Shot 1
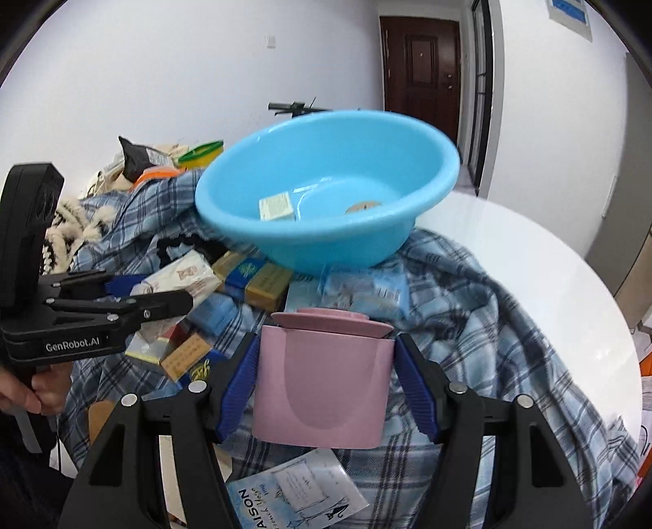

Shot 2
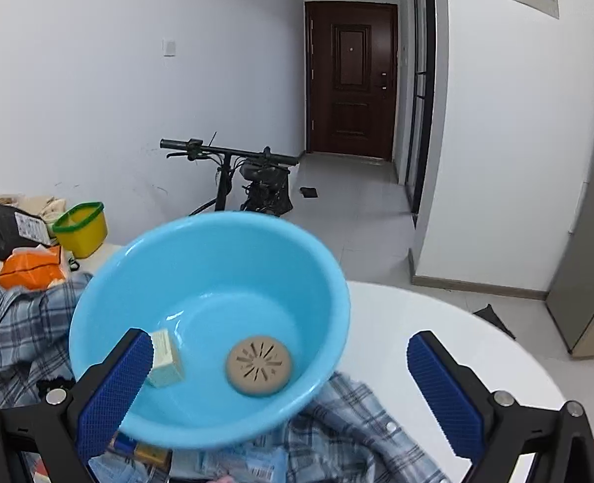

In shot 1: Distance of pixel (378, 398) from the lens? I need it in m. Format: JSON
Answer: {"value_m": 0.10}
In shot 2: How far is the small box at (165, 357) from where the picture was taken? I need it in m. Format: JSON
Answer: {"value_m": 0.31}
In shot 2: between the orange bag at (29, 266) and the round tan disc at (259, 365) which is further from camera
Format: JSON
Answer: {"value": "orange bag"}
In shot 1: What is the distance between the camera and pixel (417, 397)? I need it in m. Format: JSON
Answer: {"value_m": 0.08}
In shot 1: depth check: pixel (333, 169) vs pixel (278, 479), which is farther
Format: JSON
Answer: {"value": "pixel (333, 169)"}
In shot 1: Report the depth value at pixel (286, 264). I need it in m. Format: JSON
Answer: {"value_m": 0.27}
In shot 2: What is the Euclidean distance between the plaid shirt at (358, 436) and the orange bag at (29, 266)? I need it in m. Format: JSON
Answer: {"value_m": 0.60}
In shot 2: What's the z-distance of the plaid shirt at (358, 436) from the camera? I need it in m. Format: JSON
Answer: {"value_m": 0.25}
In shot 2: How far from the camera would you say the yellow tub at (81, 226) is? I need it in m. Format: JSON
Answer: {"value_m": 0.54}
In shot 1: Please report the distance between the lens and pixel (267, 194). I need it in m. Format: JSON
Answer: {"value_m": 0.37}
